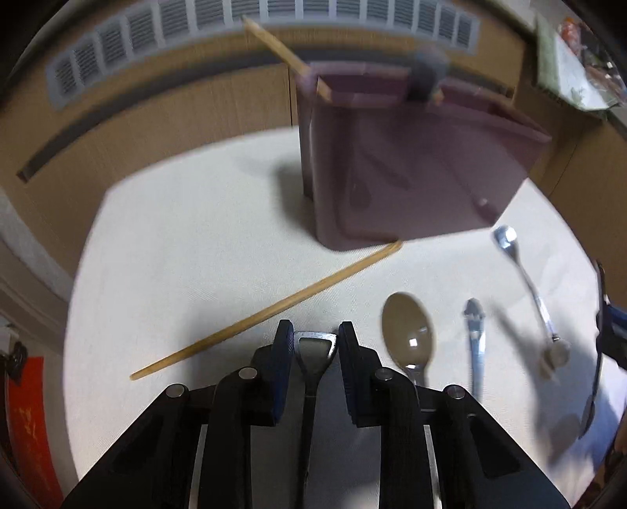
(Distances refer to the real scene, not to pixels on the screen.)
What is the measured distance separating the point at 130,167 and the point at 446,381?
0.392 meters

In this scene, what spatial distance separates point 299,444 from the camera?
9.6cm

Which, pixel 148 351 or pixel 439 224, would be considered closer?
pixel 148 351

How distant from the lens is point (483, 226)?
0.173 m

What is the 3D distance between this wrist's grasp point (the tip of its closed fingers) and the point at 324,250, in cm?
5.6

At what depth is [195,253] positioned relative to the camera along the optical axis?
16.3cm

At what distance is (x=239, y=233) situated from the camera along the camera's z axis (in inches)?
6.82

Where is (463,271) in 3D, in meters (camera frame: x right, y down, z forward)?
(0.110, 0.005, 0.154)

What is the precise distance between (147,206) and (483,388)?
318 mm

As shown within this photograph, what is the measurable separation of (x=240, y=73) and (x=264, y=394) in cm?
29.4

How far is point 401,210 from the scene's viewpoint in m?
0.137

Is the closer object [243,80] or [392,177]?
[392,177]

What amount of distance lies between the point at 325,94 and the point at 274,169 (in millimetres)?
153

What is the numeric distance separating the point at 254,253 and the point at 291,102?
207mm

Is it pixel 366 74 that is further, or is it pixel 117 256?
pixel 117 256

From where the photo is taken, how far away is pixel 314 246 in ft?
0.546

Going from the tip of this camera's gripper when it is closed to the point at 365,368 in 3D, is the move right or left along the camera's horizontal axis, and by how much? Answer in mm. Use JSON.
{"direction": "right", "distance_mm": 20}

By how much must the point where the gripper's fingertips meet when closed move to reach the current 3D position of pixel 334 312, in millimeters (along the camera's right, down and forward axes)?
(12, -7, 9)

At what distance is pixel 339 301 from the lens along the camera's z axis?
14.3 cm

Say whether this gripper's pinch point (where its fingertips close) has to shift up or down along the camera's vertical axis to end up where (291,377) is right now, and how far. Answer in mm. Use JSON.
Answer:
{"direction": "down", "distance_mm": 25}

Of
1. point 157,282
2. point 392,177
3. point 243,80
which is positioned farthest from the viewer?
point 243,80

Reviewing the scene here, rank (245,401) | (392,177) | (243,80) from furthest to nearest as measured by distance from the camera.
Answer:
(243,80), (392,177), (245,401)

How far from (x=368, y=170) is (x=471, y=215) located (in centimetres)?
10.6

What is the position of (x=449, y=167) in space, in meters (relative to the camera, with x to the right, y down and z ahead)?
(0.075, -0.054, 0.112)

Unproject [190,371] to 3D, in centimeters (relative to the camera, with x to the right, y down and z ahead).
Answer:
(-7.2, 6.2, 11.6)

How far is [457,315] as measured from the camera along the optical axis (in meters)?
0.135

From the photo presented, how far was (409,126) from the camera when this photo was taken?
8.9 centimetres
